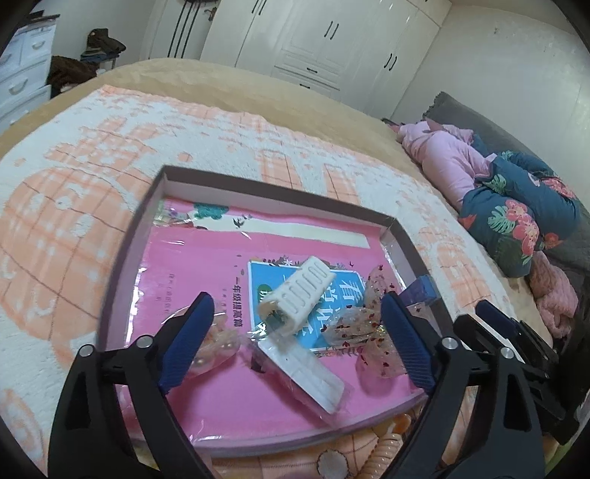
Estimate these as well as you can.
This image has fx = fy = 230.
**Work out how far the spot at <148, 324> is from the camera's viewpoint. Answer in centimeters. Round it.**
13 cm

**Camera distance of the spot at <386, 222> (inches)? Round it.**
12 in

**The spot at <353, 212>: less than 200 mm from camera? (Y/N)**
N

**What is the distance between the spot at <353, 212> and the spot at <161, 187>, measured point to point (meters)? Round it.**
0.23 m

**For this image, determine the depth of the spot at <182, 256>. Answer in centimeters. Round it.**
18 cm

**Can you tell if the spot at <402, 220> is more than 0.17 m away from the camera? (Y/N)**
Y

